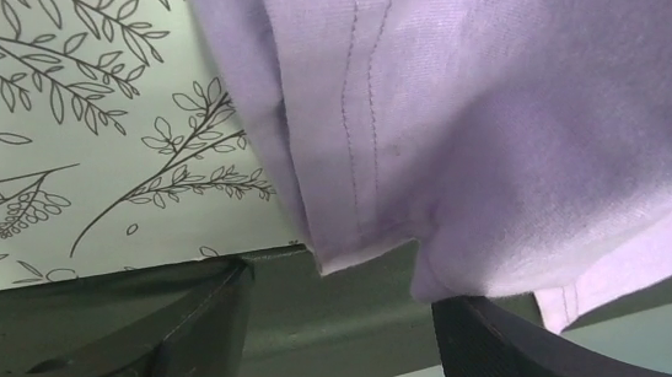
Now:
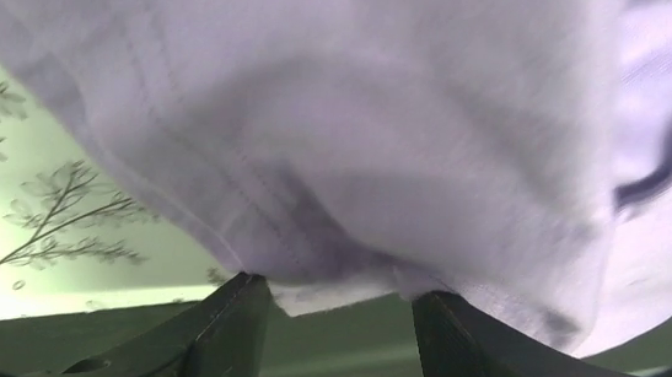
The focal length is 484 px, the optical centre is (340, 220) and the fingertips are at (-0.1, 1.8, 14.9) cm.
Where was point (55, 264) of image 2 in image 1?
[179, 201]
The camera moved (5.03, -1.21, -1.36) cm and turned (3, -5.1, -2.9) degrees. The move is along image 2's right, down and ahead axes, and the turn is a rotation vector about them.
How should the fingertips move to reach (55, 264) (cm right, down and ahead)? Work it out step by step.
Same point in image 1: (179, 201)
Lens distortion: small
With the camera's turn undone = (179, 201) rotated by (-3, 5.1, 2.9) degrees = (226, 220)
Parallax in x = 226 - 55 = 171 px
Pixels from centre = 226 - 340 = -114 px
Depth = (focal length * move right - pixels from centre * move ahead) / parallax = (484 * 5.03 - (-114) * (-1.36)) / 171 = (2434.52 - 155.04) / 171 = 2279.48 / 171 = 13.3 cm
Right of the camera = (x - centre x) * depth / focal length = (55 - 340) * 13.3 / 484 = -7.8 cm
Down from the camera = (y - centre y) * depth / focal length = (264 - 220) * 13.3 / 484 = 1.2 cm
Offset = (right, down, depth) - fingertips = (-7.8, 1.2, 13.3) - (-0.1, 1.8, 14.9) = (-7.7, -0.6, -1.6) cm
Is that point where the fingertips would close? no
